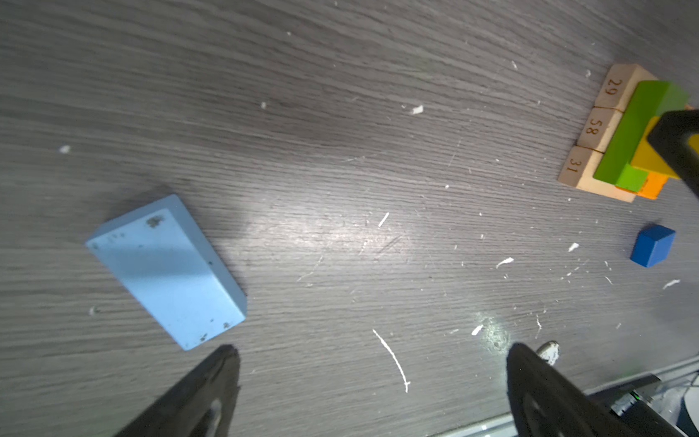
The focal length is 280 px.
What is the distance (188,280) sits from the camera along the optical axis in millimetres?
122

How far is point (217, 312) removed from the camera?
0.433 ft

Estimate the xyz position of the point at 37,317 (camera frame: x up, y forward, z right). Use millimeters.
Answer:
(-37, 125, -126)

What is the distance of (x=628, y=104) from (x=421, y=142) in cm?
14.1

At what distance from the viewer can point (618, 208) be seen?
224mm

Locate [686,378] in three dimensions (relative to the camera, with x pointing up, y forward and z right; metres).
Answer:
(-0.276, 0.483, 0.621)

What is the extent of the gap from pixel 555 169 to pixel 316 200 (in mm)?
166

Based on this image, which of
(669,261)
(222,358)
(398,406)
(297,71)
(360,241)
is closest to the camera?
(222,358)

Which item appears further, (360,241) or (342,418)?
(342,418)

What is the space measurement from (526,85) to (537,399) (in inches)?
5.83

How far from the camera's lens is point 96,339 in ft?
0.444

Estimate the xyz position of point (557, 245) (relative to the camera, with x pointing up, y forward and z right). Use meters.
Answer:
(-0.020, 0.215, 0.169)

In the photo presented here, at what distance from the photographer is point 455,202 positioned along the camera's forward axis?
0.166 meters

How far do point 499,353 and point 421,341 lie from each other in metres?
0.097

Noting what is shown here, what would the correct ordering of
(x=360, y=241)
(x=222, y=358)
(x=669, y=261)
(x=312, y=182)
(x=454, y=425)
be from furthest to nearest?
(x=669, y=261)
(x=454, y=425)
(x=360, y=241)
(x=312, y=182)
(x=222, y=358)

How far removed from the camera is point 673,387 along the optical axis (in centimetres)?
47.0

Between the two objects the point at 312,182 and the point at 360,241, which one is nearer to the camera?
the point at 312,182

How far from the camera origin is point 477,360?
24.3cm

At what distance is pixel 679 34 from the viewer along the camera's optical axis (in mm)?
168

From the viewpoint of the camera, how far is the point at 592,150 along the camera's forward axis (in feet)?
0.550

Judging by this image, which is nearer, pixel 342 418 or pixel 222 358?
pixel 222 358

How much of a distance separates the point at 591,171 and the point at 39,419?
32.4 centimetres

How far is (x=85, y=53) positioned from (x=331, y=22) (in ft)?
0.276
